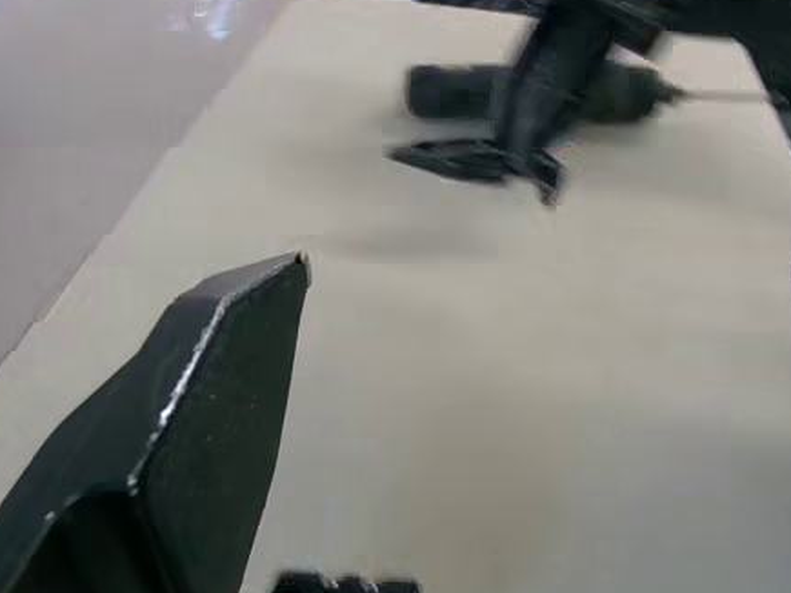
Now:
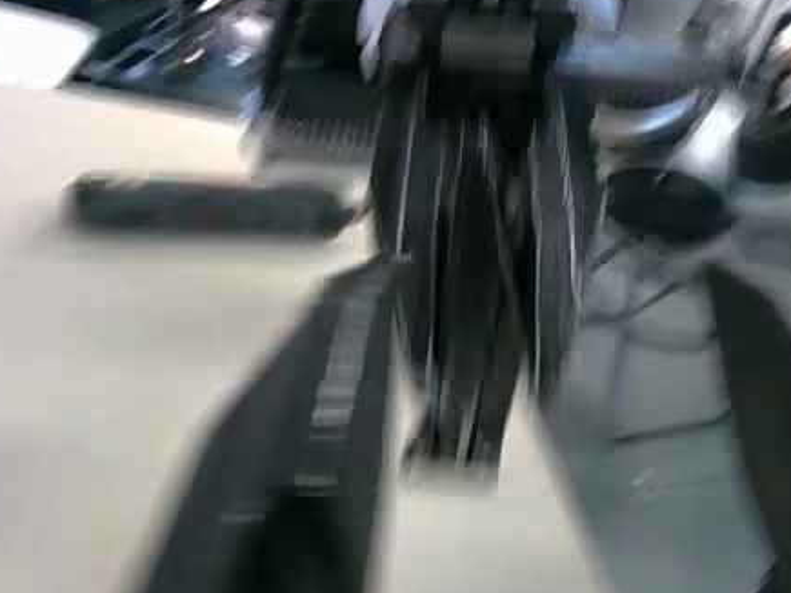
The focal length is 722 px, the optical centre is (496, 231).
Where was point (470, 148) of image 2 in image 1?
moved
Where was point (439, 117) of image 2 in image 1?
moved
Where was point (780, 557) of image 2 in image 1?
on the gripper
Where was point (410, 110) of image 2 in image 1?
moved
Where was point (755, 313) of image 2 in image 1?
on the gripper
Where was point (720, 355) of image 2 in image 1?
on the gripper
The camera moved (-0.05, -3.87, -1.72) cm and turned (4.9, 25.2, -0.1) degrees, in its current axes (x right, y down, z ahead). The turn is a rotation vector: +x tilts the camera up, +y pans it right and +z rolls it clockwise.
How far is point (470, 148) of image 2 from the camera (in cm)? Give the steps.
Match in image 1: it moved, so can't triangulate
Depth by eye ≈ 12.6 cm
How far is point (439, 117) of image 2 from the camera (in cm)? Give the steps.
Match in image 1: it moved, so can't triangulate
Depth by eye ≈ 13.0 cm
